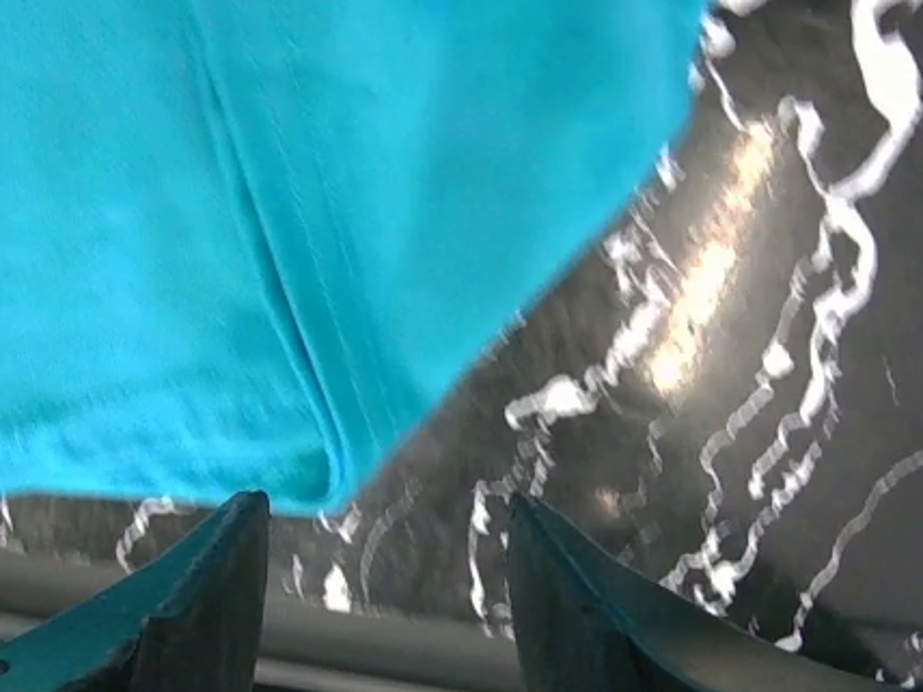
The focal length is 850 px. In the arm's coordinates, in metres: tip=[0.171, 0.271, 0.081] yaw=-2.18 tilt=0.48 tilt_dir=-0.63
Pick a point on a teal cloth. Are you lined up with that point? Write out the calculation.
Teal cloth: pixel (190, 169)
Going straight down, the gripper lands at: (382, 389)
Offset right in the image ≈ -0.042 m
Offset up in the image ≈ 0.053 m
Image right, in the arm's axes = (cos(yaw), sin(yaw)) = (cos(-2.18), sin(-2.18)) = (-0.572, -0.820)
Image up, in the arm's axes = (-sin(yaw), cos(yaw)) = (0.820, -0.572)
Move = offset right × image right + offset up × image up = -0.042 × (-0.572, -0.820) + 0.053 × (0.820, -0.572) = (0.067, 0.004) m
New position = tip + move = (0.171, 0.271) + (0.067, 0.004) = (0.238, 0.275) m
Length of the move = √(0.067² + 0.004²) = 0.067 m
Lined up (within 0.02 m)? 0.067 ≥ 0.02, so no
